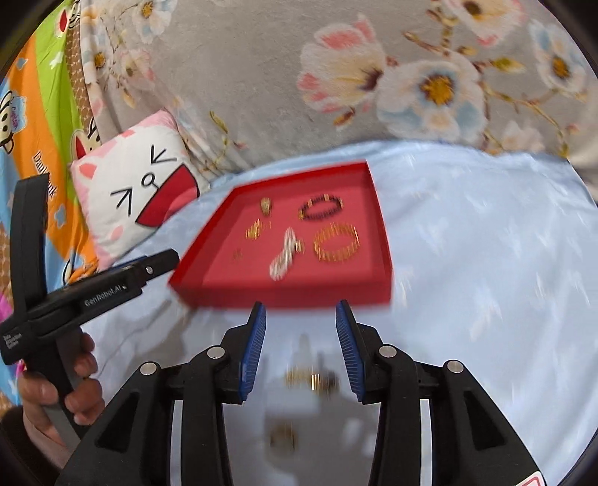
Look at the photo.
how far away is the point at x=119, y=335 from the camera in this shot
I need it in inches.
9.8 inches
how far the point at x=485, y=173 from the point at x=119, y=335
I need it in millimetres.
630 millimetres
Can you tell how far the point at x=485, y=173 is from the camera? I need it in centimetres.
27.6 centimetres
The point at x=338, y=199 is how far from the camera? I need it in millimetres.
353 millimetres
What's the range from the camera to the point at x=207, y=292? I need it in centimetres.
22.6 centimetres
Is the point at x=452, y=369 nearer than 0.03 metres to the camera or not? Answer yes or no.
No
